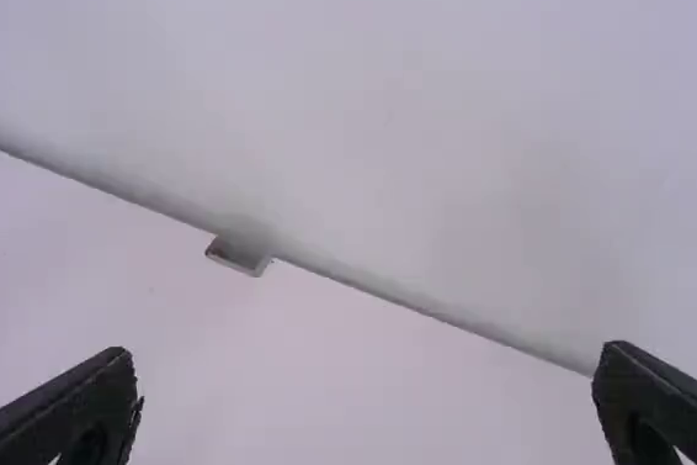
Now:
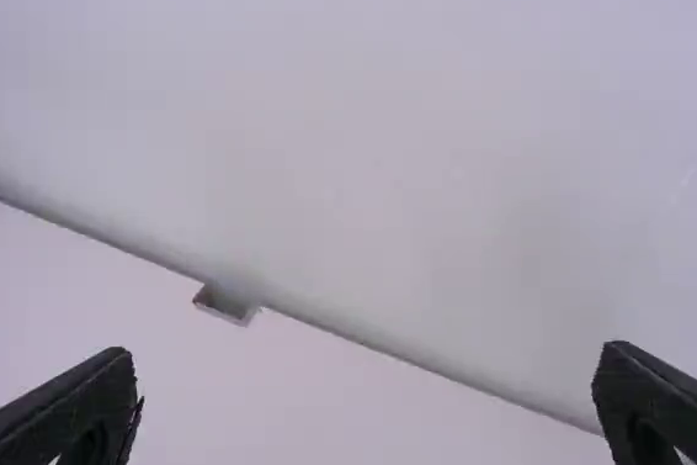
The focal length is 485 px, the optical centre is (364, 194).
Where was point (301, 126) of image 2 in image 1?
[311, 73]
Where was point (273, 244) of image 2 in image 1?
[283, 195]
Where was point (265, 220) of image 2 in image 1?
[274, 171]
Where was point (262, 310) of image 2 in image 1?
[275, 261]
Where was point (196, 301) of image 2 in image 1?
[208, 253]
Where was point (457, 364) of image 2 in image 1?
[465, 313]
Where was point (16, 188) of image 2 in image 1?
[20, 140]
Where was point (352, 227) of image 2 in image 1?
[363, 178]
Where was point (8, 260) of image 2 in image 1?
[17, 212]
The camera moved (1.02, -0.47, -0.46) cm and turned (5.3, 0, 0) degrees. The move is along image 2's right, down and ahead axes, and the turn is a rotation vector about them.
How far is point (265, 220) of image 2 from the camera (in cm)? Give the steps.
Same point in image 1: (274, 171)
Lens distortion: small
Corrected for the turn = (274, 171) rotated by (-5.3, 0, 0) degrees = (274, 216)
Parallax in x = 274 - 265 = 9 px, too small to triangulate
Depth ≈ 48.0 cm
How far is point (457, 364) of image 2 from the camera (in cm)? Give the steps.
Same point in image 1: (465, 313)
Lens distortion: small
Corrected for the turn = (465, 313) rotated by (-5.3, 0, 0) degrees = (468, 362)
Parallax in x = 468 - 457 = 11 px
Pixels from centre = 468 - 364 = 104 px
Depth = (focal length · move right - pixels from centre · move ahead) / parallax = (485 · 1.02 - 104 · (-0.46)) / 11 = (494.7 - (-47.84)) / 11 = 542.54 / 11 = 49.3 cm
